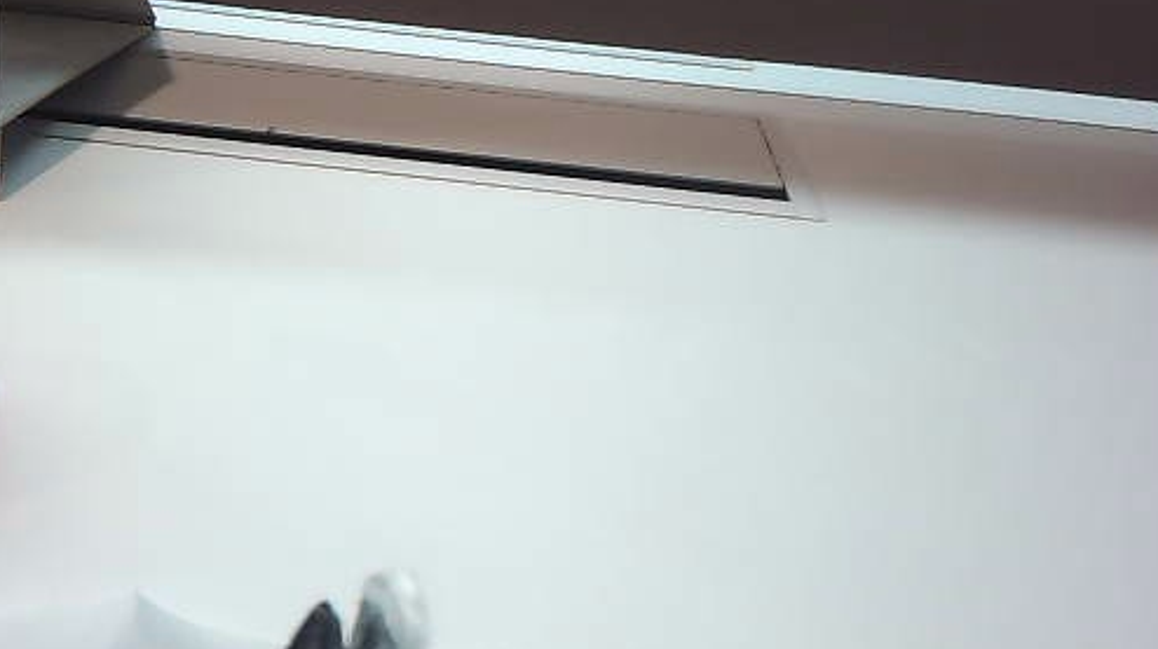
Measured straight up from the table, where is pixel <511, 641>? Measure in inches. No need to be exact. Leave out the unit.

0

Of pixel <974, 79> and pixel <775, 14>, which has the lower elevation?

pixel <974, 79>

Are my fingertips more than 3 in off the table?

Yes.

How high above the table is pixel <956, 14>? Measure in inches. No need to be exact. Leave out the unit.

2

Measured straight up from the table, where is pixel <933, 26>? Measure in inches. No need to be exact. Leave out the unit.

2

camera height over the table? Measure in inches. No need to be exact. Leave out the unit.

9

